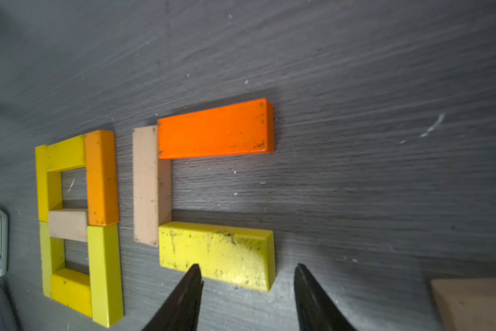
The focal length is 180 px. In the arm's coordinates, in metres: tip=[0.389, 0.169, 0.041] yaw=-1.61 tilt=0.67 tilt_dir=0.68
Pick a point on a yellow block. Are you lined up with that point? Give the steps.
Yellow block: at (232, 253)
Spot straight below the gripper: (264, 260)
Error right in the picture ≈ -0.022 m
Error up in the picture ≈ 0.000 m
Picture right, in the arm's axes = (cos(yaw), sin(yaw)) = (cos(-1.61), sin(-1.61)) = (-0.039, -0.999)
Picture up, in the arm's axes = (-sin(yaw), cos(yaw)) = (0.999, -0.039)
Move = error right * picture right + error up * picture up = -0.022 * (-0.039, -0.999) + 0.000 * (0.999, -0.039) = (0.001, 0.022) m
New position = tip + move = (0.389, 0.169) + (0.001, 0.022) = (0.390, 0.191) m
Length of the move = sqrt(0.001^2 + 0.022^2) = 0.022 m
Lined up (within 0.02 m)? 0.022 >= 0.02, so no
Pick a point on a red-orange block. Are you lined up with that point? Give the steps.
Red-orange block: at (230, 130)
Spot straight below the gripper: (264, 260)
Error right in the picture ≈ -0.022 m
Error up in the picture ≈ 0.072 m
Picture right, in the arm's axes = (cos(yaw), sin(yaw)) = (cos(-1.61), sin(-1.61)) = (-0.039, -0.999)
Picture up, in the arm's axes = (-sin(yaw), cos(yaw)) = (0.999, -0.039)
Move = error right * picture right + error up * picture up = -0.022 * (-0.039, -0.999) + 0.072 * (0.999, -0.039) = (0.073, 0.019) m
New position = tip + move = (0.389, 0.169) + (0.073, 0.019) = (0.462, 0.188) m
Length of the move = sqrt(0.073^2 + 0.019^2) = 0.075 m
Lined up (within 0.02 m)? 0.075 >= 0.02, so no
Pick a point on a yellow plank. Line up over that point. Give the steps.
Yellow plank: at (104, 242)
Spot straight below the gripper: (264, 260)
Error right in the picture ≈ -0.169 m
Error up in the picture ≈ -0.018 m (measured in the arm's xy plane; from this camera angle, the point appears above the landing spot)
Picture right, in the arm's axes = (cos(yaw), sin(yaw)) = (cos(-1.61), sin(-1.61)) = (-0.039, -0.999)
Picture up, in the arm's axes = (-sin(yaw), cos(yaw)) = (0.999, -0.039)
Move = error right * picture right + error up * picture up = -0.169 * (-0.039, -0.999) + (-0.018) * (0.999, -0.039) = (-0.011, 0.170) m
New position = tip + move = (0.389, 0.169) + (-0.011, 0.170) = (0.378, 0.339) m
Length of the move = sqrt((-0.011)^2 + 0.170^2) = 0.170 m
Lined up to begin with (within 0.02 m)? 0.170 >= 0.02, so no
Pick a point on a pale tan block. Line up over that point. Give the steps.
Pale tan block: at (151, 169)
Spot straight below the gripper: (264, 260)
Error right in the picture ≈ -0.097 m
Error up in the picture ≈ 0.049 m
Picture right, in the arm's axes = (cos(yaw), sin(yaw)) = (cos(-1.61), sin(-1.61)) = (-0.039, -0.999)
Picture up, in the arm's axes = (-sin(yaw), cos(yaw)) = (0.999, -0.039)
Move = error right * picture right + error up * picture up = -0.097 * (-0.039, -0.999) + 0.049 * (0.999, -0.039) = (0.053, 0.095) m
New position = tip + move = (0.389, 0.169) + (0.053, 0.095) = (0.442, 0.264) m
Length of the move = sqrt(0.053^2 + 0.095^2) = 0.109 m
Lined up to begin with (within 0.02 m)? 0.109 >= 0.02, so no
